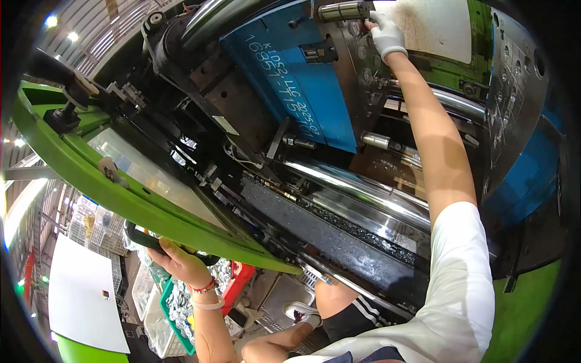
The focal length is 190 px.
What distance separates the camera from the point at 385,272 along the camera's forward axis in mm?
402

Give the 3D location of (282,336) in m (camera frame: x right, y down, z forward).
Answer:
(-0.018, 0.585, 0.552)

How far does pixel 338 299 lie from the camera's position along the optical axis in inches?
16.65

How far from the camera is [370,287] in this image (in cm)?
40.0

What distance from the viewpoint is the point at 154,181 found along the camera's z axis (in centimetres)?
87.5

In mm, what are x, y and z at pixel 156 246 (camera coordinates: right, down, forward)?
(-195, 90, 218)

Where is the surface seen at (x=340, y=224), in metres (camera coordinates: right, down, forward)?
(0.157, 0.111, 0.522)

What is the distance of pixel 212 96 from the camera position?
321 mm

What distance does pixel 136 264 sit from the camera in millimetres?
1942

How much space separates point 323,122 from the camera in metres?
0.397

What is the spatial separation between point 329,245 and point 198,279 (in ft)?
1.221

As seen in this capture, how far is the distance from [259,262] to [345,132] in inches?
12.48

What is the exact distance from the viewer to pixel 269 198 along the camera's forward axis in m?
0.690

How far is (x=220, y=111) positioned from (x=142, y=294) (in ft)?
5.144

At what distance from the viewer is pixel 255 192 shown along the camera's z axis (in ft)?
2.413

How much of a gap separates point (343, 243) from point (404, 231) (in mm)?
179

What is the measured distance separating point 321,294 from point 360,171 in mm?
589

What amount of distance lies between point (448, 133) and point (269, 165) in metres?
0.434
